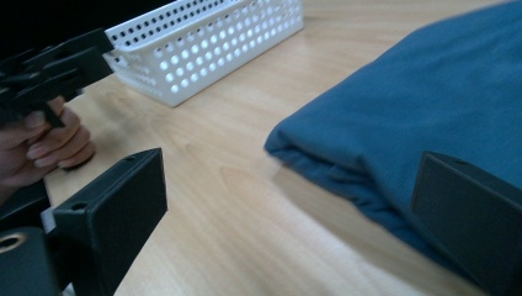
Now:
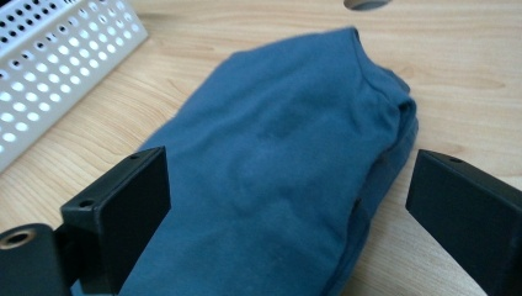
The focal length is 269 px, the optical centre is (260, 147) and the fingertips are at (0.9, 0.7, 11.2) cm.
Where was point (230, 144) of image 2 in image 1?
[464, 65]
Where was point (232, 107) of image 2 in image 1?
[457, 45]
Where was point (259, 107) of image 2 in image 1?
[489, 43]
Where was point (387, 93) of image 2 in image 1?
out of view
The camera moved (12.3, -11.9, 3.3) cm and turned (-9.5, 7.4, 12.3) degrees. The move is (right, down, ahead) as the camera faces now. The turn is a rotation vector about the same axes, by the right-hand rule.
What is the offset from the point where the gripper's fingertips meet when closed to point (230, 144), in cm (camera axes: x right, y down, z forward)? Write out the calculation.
In image 1: (464, 65)
Lens distortion: small
Without the rotation = (464, 65) rotated by (9.5, -7.4, -12.3) degrees = (401, -16)
Disparity in x = 401 - 230 = 171 px
Pixels from centre = 401 - 260 = 141 px
Depth = (focal length * move right - pixels from centre * move ahead) / disparity = (269 * 12.3 - 141 * 3.3) / 171 = (3308.7 - 465.3) / 171 = 2843.4 / 171 = 16.6 cm
Right of the camera = (x - centre x) * depth / focal length = (230 - 260) * 16.6 / 269 = -1.9 cm
Down from the camera = (y - centre y) * depth / focal length = (144 - 147) * 16.6 / 269 = -0.2 cm
Offset = (right, down, depth) - fingertips = (-1.9, -0.2, 16.6) - (0.9, 0.7, 11.2) = (-2.8, -0.9, 5.4) cm
Between the fingers? no
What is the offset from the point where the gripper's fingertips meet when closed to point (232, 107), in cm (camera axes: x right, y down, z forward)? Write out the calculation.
In image 1: (457, 45)
Lens distortion: small
Without the rotation = (457, 45) rotated by (9.5, -7.4, -12.3) degrees = (393, -37)
Disparity in x = 393 - 232 = 161 px
Pixels from centre = 393 - 260 = 133 px
Depth = (focal length * move right - pixels from centre * move ahead) / disparity = (269 * 12.3 - 133 * 3.3) / 161 = (3308.7 - 438.9) / 161 = 2869.8 / 161 = 17.8 cm
Right of the camera = (x - centre x) * depth / focal length = (232 - 260) * 17.8 / 269 = -1.9 cm
Down from the camera = (y - centre y) * depth / focal length = (107 - 147) * 17.8 / 269 = -2.6 cm
Offset = (right, down, depth) - fingertips = (-1.9, -2.6, 17.8) - (0.9, 0.7, 11.2) = (-2.8, -3.3, 6.6) cm
Between the fingers? no
